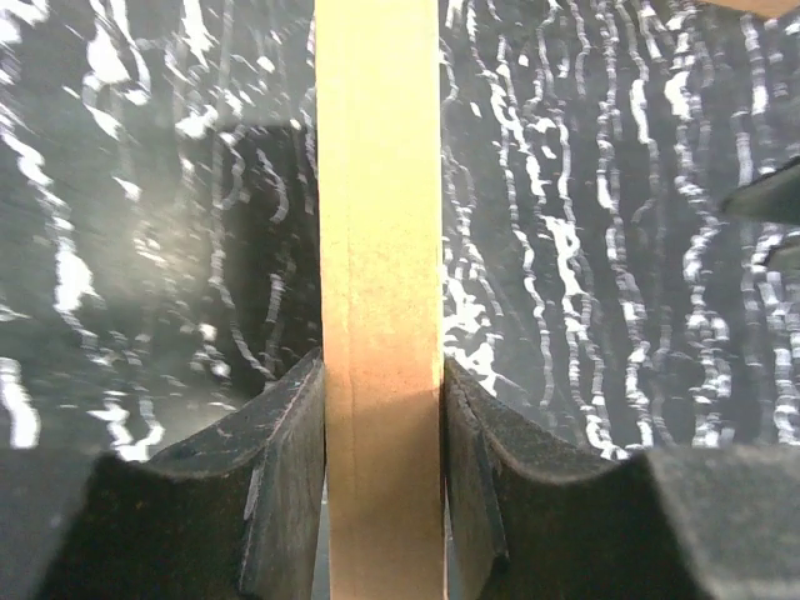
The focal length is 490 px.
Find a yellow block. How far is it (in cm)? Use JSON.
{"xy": [376, 44], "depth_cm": 12.4}
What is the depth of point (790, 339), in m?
0.519
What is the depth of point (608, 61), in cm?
39.1
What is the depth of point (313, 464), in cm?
11.0
